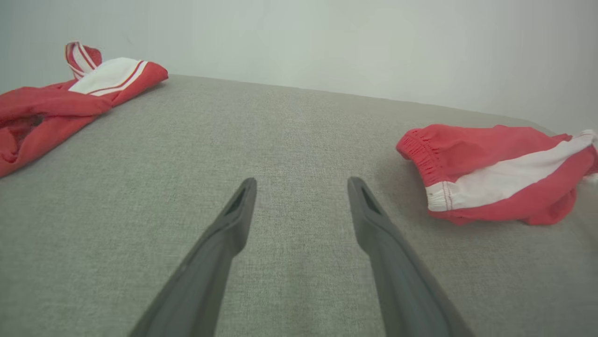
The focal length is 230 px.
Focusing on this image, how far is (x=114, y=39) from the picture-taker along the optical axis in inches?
21.92

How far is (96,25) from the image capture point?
534 mm

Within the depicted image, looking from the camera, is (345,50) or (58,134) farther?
(345,50)

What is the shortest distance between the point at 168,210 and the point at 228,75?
1.795 feet

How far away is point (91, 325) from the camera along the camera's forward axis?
126 millimetres

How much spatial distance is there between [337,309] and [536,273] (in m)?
0.20

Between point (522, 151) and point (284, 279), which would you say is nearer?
point (284, 279)

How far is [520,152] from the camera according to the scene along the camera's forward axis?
9.54 inches

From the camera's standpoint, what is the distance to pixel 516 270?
0.646ft

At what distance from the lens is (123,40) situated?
559 mm

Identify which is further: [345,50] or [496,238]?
[345,50]

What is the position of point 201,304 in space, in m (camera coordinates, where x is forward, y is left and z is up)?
(0.061, 0.027, -0.035)

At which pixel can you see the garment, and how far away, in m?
(495, 173), 0.222 m

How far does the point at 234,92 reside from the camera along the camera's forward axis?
0.39m

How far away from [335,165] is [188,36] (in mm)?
571

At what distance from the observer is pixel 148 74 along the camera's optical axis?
344mm

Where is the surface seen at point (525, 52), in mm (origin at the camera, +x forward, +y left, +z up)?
(618, -650, 365)

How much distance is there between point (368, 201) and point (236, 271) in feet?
0.38
